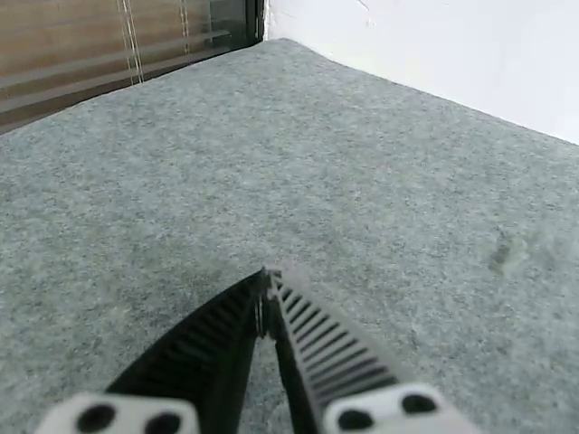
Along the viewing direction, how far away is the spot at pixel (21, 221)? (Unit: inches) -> 11.0 inches.
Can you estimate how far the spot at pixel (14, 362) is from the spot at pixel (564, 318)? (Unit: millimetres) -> 299 millimetres.
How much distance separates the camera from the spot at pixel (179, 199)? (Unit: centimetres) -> 30.3 centimetres.
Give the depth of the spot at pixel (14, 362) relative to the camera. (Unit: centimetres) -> 20.3 centimetres.
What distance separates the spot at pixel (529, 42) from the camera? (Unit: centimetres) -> 37.6 centimetres.
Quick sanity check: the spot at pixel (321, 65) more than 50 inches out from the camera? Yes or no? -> No.
